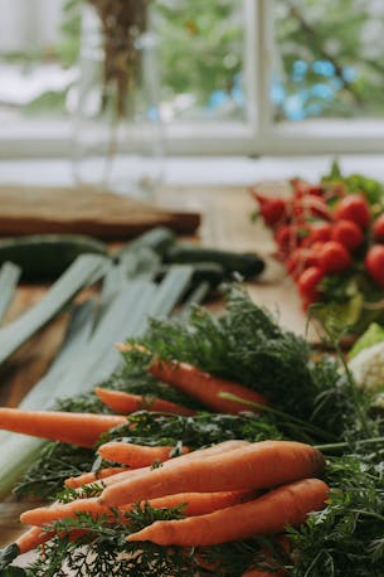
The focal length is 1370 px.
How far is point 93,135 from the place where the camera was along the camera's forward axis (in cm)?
225

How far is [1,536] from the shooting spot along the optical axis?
1.22 m

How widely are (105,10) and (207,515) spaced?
1.29 m

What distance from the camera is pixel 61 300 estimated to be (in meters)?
1.67

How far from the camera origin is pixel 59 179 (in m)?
2.51

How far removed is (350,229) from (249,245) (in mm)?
314

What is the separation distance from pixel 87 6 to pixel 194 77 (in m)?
0.28

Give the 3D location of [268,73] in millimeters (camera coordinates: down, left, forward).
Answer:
(-414, -148, 2634)

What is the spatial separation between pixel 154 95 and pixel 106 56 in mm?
101

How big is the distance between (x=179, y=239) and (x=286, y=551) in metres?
1.06

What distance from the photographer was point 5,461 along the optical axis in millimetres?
1261

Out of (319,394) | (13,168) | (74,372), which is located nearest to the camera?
(319,394)

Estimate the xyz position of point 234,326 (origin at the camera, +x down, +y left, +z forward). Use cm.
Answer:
(4, -4, 129)

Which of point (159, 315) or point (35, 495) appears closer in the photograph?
point (35, 495)

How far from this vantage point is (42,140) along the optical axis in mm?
2677

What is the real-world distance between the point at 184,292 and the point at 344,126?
0.98 metres

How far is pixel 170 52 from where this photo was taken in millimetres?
2651

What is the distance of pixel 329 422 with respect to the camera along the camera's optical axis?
1218 mm

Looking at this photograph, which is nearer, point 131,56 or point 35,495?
point 35,495

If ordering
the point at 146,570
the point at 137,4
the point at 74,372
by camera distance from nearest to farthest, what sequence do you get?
the point at 146,570 < the point at 74,372 < the point at 137,4

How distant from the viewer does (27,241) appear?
1.90 meters

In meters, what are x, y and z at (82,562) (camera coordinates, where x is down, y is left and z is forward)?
(0.21, 0.08, 1.05)

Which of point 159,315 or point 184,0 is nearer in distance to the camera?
point 159,315
